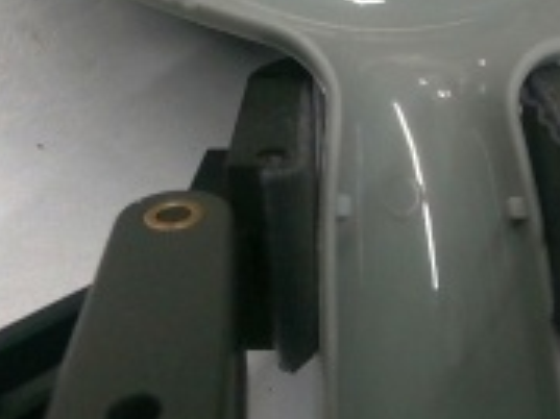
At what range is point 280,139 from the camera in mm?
86

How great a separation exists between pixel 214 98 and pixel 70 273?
40 millimetres

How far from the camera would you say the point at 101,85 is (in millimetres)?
130

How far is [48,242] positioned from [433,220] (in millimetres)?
67

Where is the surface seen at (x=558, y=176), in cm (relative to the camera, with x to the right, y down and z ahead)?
(3.6, -0.4, 8.5)

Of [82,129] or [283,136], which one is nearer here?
[283,136]

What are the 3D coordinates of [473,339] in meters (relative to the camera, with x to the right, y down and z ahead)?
(0.025, 0.017, 0.085)

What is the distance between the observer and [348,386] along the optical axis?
0.084m

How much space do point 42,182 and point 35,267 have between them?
0.58 inches

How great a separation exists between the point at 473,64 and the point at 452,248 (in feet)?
0.103

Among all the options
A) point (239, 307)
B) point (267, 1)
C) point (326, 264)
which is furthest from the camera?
point (267, 1)

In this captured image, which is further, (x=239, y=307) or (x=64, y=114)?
(x=64, y=114)

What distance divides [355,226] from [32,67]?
0.072m

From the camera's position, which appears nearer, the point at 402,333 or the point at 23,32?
the point at 402,333

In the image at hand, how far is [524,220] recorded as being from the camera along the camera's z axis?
90mm

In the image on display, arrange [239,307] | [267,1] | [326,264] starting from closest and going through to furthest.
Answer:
[239,307] < [326,264] < [267,1]

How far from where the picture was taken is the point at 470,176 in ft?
0.307

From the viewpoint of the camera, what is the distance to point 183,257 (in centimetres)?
7.2

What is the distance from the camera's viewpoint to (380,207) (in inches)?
3.70

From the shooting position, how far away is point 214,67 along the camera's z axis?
5.15 inches

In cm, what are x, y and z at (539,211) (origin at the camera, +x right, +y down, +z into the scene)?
(3.6, 0.0, 9.0)

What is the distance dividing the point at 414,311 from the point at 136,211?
0.037 m

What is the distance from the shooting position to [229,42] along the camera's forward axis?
12.7 centimetres
